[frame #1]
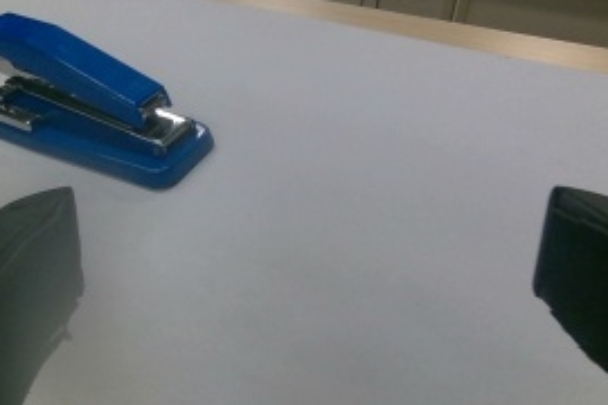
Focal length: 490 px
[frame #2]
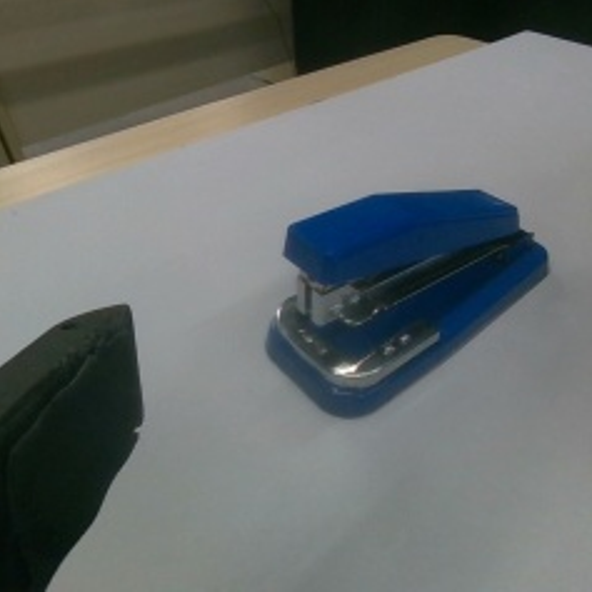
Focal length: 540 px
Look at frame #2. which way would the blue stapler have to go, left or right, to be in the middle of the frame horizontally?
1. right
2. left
2
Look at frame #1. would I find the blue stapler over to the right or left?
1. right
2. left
2
